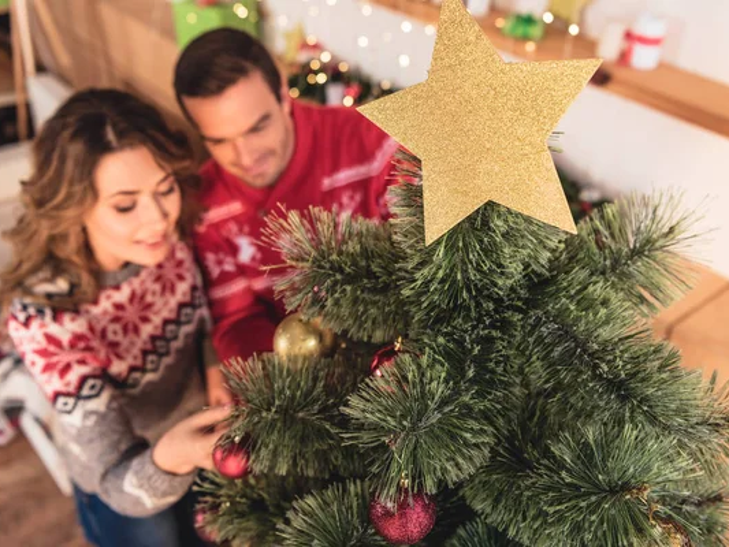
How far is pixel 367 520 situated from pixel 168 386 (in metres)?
0.74

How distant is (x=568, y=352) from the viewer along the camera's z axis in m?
0.51

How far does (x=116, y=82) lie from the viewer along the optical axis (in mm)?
2793

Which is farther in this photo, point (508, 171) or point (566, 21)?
point (566, 21)

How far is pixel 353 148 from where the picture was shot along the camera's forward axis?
1346 millimetres

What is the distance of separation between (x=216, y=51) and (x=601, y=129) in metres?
0.80

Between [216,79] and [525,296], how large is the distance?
0.75 metres

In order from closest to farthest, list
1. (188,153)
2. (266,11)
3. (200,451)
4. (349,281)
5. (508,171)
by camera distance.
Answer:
1. (508,171)
2. (349,281)
3. (200,451)
4. (188,153)
5. (266,11)

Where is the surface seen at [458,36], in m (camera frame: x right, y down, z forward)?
(0.07, -0.17, 0.46)

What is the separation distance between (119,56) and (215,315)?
1844 millimetres

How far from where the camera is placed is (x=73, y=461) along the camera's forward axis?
3.33ft

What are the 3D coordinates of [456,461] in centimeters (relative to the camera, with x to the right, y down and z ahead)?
(7, 14, 50)

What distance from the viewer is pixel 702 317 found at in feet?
3.72

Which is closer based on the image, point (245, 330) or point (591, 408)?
point (591, 408)

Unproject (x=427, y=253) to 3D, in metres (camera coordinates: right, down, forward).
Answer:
(0.05, -0.02, 0.50)

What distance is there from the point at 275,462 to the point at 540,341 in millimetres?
247

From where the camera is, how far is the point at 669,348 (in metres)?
0.51

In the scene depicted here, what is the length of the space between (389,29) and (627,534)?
153cm

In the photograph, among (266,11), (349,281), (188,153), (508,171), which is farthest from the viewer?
(266,11)

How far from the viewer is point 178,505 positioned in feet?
4.19

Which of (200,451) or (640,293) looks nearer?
(640,293)

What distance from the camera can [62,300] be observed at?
107 centimetres

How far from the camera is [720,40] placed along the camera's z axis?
1.12 metres
